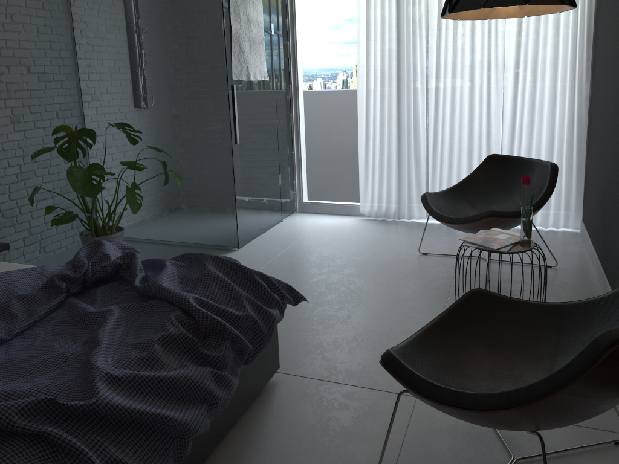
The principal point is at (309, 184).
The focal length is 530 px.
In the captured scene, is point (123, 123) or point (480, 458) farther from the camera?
point (123, 123)

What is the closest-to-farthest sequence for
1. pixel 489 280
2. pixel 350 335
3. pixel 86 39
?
pixel 350 335 < pixel 489 280 < pixel 86 39

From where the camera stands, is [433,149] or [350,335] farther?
[433,149]

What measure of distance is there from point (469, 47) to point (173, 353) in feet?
11.9

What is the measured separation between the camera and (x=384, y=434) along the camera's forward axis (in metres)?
1.97

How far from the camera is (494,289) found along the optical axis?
10.7 ft

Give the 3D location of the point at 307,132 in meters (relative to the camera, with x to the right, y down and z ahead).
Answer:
(-0.02, -0.50, 5.12)

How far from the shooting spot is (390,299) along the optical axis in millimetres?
3157

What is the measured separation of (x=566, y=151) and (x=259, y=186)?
249 centimetres

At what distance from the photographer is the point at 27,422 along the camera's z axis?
122cm

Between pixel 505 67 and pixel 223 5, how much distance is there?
2.25m

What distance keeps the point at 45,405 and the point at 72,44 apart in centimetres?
374

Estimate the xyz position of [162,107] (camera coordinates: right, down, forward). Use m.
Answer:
(-1.15, -0.60, 4.17)

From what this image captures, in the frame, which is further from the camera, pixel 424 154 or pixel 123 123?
pixel 424 154

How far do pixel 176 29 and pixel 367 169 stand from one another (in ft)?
6.58

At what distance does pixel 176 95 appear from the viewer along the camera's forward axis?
410 centimetres

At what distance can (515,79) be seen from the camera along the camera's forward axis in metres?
4.21

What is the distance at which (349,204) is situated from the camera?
5.06m

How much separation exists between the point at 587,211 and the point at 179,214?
315 cm

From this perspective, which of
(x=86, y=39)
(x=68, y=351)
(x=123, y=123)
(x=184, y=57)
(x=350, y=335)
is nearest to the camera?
(x=68, y=351)

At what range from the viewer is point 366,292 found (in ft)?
10.7

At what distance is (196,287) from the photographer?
189 centimetres

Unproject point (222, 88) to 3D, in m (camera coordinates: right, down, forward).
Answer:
(-0.65, -0.71, 3.95)
